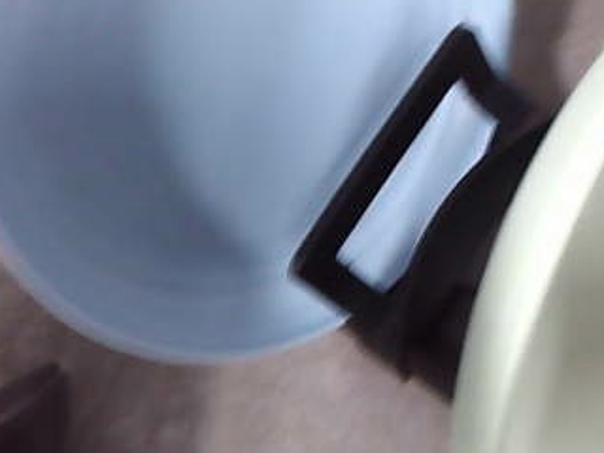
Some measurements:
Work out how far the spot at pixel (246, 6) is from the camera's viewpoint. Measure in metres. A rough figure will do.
About 0.28 metres.

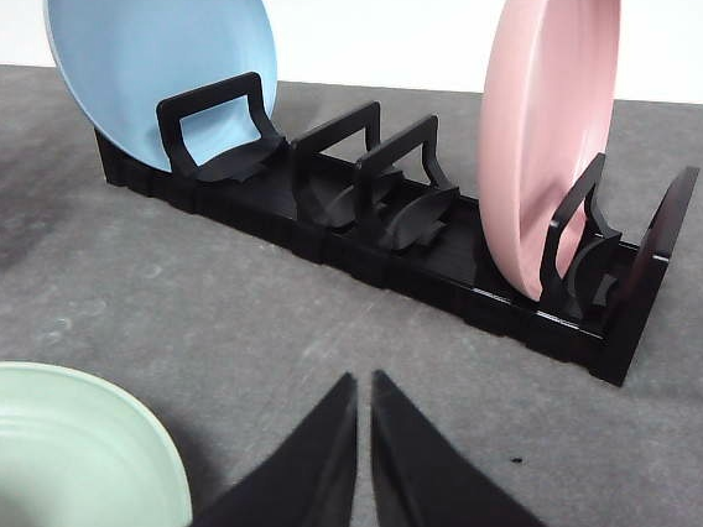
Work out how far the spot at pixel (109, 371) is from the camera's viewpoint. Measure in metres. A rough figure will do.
About 0.29 metres.

